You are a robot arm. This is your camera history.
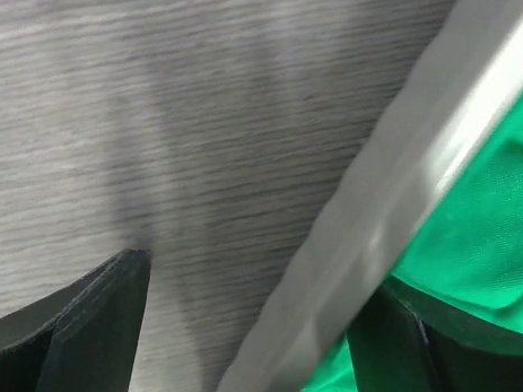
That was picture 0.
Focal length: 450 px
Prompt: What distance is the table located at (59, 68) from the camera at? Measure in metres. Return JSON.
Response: {"answer_m": 0.123}

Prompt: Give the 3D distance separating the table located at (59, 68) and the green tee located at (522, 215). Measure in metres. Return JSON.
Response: {"answer_m": 0.144}

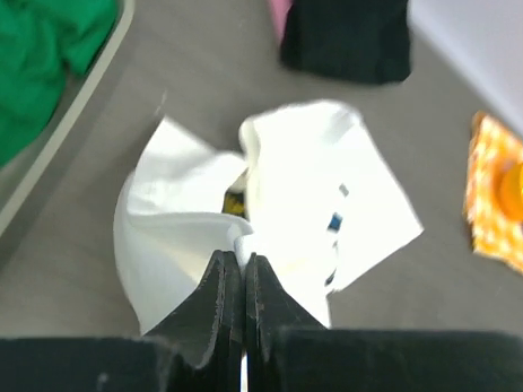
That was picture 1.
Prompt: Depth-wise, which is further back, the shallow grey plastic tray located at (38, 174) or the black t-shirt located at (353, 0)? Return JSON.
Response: {"answer": "black t-shirt"}

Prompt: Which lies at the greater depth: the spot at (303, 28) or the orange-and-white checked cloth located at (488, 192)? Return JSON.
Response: {"answer": "orange-and-white checked cloth located at (488, 192)"}

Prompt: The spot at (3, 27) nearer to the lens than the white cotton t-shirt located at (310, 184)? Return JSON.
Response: {"answer": true}

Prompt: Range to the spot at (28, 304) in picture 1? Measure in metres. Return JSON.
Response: {"answer_m": 0.352}

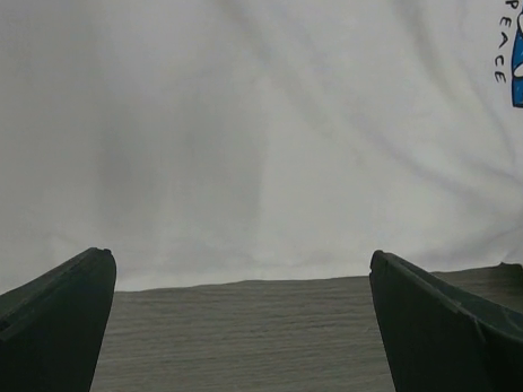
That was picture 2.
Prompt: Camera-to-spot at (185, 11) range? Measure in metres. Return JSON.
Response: {"answer_m": 0.205}

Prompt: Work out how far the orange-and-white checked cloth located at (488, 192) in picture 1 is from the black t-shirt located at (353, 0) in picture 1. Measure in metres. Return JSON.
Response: {"answer_m": 0.402}

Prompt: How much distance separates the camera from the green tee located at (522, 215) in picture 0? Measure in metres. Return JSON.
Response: {"answer_m": 0.137}

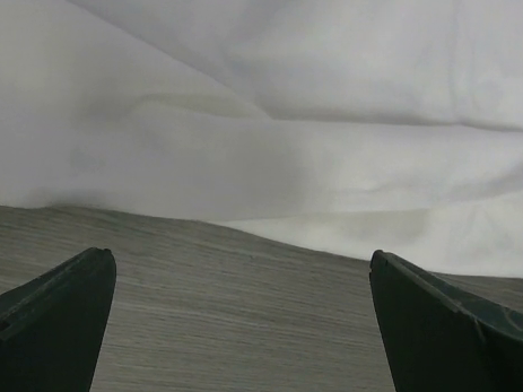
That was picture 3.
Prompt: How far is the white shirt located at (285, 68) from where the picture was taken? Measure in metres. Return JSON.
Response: {"answer_m": 0.183}

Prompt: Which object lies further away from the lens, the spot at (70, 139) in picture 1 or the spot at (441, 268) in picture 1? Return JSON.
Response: {"answer": "spot at (441, 268) in picture 1"}

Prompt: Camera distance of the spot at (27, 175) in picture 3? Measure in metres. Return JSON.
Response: {"answer_m": 0.160}

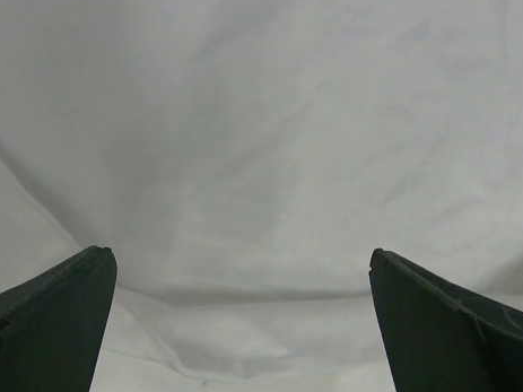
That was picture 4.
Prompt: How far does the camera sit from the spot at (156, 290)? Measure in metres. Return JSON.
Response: {"answer_m": 0.220}

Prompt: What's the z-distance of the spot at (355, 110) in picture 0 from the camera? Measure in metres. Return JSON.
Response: {"answer_m": 0.140}

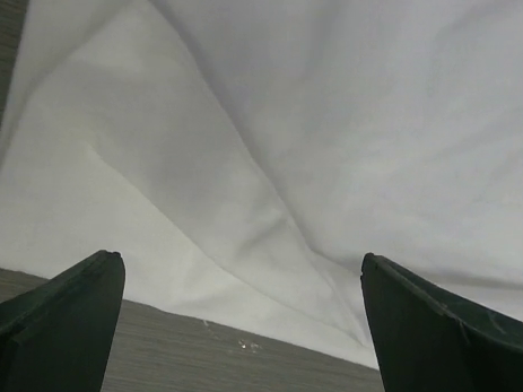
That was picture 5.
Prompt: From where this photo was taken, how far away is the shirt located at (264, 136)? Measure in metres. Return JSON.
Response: {"answer_m": 0.194}

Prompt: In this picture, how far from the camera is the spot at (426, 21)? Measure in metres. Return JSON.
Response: {"answer_m": 0.182}

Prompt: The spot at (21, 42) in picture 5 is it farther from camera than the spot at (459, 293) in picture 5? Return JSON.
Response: {"answer": false}

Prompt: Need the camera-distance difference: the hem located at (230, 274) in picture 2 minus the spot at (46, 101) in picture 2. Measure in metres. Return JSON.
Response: {"answer_m": 0.050}

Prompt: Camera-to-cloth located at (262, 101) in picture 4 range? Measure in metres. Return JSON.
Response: {"answer_m": 0.221}

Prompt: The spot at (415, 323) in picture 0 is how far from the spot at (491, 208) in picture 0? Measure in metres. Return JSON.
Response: {"answer_m": 0.070}

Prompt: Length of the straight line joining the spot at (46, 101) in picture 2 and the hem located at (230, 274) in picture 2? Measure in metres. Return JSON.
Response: {"answer_m": 0.125}

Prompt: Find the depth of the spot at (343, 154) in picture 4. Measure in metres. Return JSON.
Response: {"answer_m": 0.242}

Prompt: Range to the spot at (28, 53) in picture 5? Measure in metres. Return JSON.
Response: {"answer_m": 0.168}

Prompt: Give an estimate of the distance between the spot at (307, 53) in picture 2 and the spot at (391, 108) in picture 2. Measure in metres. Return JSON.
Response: {"answer_m": 0.062}

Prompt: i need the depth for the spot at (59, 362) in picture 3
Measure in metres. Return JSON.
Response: {"answer_m": 0.104}

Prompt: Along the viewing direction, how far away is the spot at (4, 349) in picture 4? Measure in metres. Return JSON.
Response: {"answer_m": 0.081}

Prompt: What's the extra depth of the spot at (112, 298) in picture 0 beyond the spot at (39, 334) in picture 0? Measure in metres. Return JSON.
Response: {"answer_m": 0.033}

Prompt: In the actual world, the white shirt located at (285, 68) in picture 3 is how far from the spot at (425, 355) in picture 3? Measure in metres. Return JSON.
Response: {"answer_m": 0.123}

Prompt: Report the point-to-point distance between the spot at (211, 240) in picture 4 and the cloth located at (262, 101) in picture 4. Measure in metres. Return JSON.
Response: {"answer_m": 0.074}

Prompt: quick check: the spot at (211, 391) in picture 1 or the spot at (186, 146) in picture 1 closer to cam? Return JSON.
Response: {"answer": "spot at (211, 391) in picture 1"}

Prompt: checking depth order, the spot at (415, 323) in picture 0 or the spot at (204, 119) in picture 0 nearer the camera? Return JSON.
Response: {"answer": "spot at (415, 323) in picture 0"}

